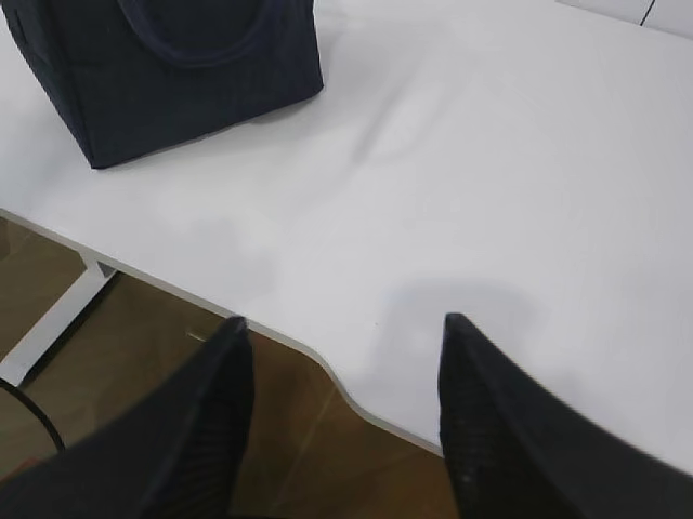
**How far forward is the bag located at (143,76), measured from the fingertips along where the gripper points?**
0.328 metres

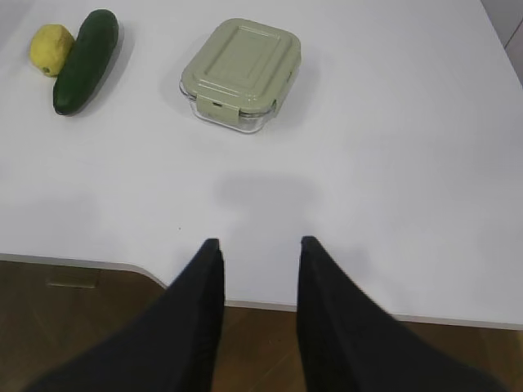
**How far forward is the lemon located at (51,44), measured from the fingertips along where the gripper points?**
0.375 metres

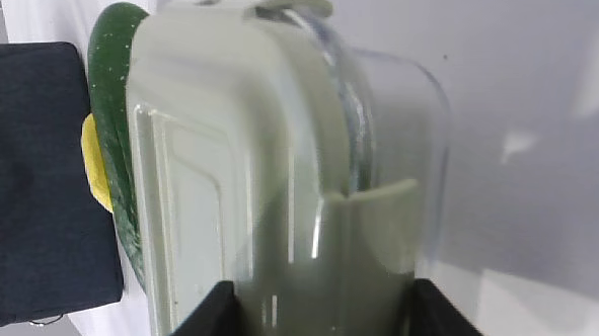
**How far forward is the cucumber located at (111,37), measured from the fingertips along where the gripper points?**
0.168 metres

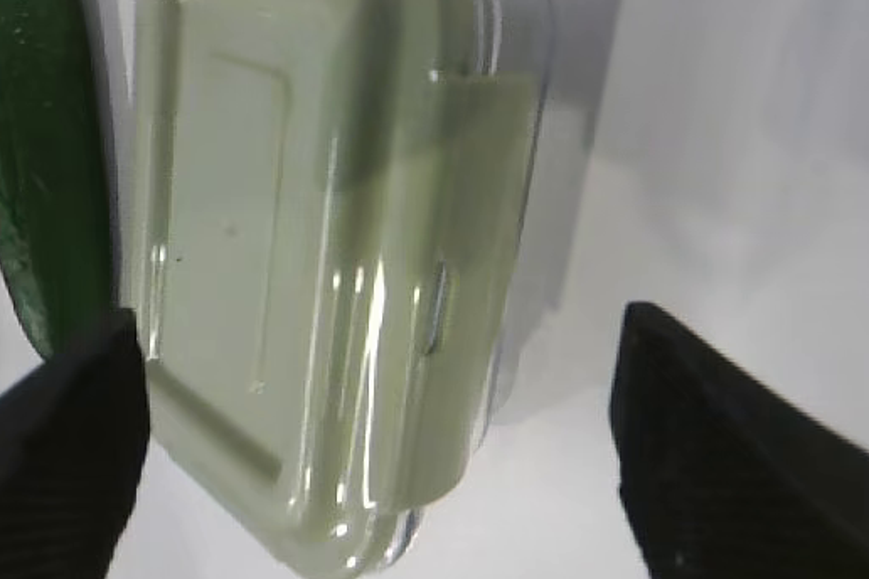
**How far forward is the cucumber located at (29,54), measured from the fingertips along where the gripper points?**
0.211 metres

